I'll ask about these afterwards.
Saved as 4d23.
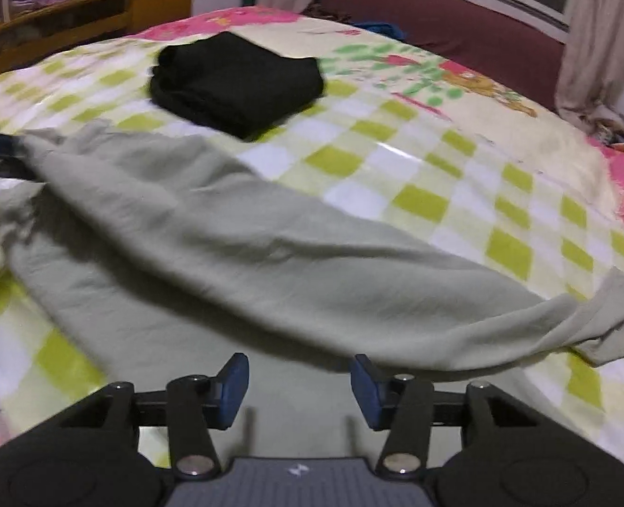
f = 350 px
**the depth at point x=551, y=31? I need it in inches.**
50.4 inches.

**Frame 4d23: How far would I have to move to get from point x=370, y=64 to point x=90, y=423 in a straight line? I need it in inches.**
31.0 inches.

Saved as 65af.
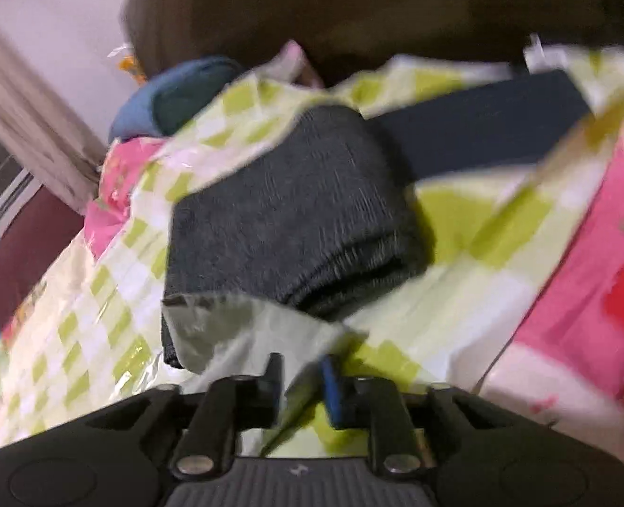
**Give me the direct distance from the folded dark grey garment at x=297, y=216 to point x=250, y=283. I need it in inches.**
2.0 inches.

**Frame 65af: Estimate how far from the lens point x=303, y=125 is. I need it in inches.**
11.3 inches.

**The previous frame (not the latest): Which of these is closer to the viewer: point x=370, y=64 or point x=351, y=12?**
Point x=370, y=64.

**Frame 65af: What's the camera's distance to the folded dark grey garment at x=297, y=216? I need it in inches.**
8.7 inches.

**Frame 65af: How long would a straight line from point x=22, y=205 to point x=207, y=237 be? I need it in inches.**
84.4 inches.

